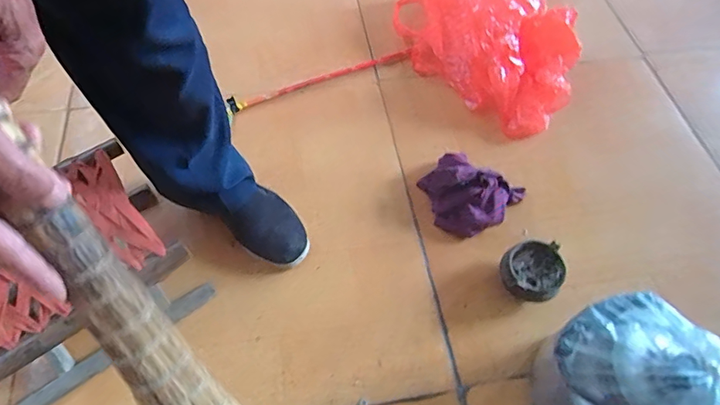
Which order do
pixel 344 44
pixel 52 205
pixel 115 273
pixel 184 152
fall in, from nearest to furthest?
pixel 52 205 < pixel 115 273 < pixel 184 152 < pixel 344 44

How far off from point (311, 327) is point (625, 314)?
419mm

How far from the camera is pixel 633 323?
527 millimetres

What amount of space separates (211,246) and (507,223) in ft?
1.688

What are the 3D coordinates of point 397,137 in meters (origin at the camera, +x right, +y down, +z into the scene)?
(0.073, -0.125, 0.885)

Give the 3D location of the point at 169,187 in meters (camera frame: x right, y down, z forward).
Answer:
(-0.268, -0.021, 0.643)

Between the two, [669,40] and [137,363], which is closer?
[137,363]

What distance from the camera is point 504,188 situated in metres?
0.770

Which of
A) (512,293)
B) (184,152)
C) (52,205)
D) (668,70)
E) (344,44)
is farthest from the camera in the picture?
(668,70)

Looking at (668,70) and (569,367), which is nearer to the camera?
(569,367)

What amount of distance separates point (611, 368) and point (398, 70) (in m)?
0.685

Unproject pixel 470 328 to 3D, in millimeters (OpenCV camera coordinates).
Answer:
(168, 192, 694)

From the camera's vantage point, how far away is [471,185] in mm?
753

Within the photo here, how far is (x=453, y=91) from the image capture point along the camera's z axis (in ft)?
3.084

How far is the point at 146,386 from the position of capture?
33.4cm

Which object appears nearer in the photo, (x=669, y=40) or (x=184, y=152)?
(x=184, y=152)

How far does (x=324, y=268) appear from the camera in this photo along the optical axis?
738mm

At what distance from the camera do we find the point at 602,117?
0.959 metres

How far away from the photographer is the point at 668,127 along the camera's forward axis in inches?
38.15

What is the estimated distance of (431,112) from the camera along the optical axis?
92.1cm

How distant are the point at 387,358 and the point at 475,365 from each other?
0.128 metres

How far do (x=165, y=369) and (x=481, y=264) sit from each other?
21.14 inches

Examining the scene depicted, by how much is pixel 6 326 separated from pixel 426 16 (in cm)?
91.1
